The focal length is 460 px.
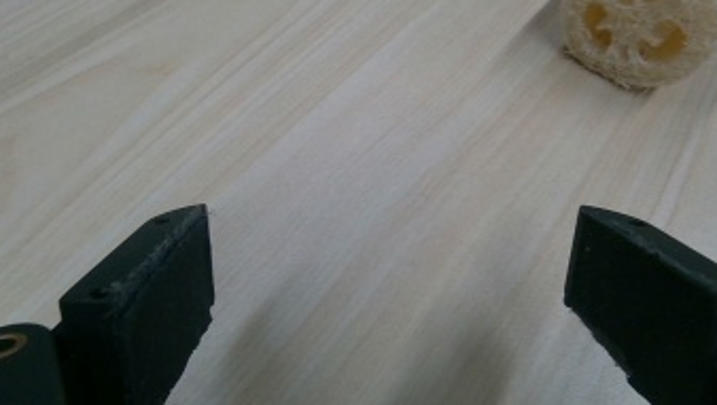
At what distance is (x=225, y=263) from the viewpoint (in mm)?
128

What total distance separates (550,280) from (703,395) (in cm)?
6.4

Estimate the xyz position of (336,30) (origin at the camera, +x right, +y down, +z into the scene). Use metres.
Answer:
(-0.009, -0.065, 0.174)

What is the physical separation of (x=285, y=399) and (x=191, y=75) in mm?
112

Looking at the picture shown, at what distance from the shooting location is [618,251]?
82 millimetres

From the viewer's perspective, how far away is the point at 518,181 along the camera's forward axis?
0.145 m

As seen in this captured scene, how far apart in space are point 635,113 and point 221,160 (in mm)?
141

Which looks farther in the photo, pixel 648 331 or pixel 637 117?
pixel 637 117

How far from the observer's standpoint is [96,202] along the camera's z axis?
13.5 cm

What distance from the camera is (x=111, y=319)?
0.201ft

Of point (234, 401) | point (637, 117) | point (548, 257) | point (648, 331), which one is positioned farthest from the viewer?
point (637, 117)

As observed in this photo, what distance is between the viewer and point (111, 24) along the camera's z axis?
0.558 ft

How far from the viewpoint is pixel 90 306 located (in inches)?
2.40

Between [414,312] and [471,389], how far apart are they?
0.076ft

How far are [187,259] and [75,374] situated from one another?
26 millimetres

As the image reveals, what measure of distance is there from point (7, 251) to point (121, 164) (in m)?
0.039

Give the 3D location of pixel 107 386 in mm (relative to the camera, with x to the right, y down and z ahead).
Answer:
(-35, 26, 64)

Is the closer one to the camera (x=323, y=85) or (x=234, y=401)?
(x=234, y=401)

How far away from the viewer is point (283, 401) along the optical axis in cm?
11.2

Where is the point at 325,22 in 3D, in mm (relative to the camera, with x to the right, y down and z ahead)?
(-13, -69, 176)

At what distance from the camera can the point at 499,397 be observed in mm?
115

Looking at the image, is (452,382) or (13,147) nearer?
(452,382)

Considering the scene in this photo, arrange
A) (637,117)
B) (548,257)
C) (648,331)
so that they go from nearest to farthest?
(648,331) → (548,257) → (637,117)
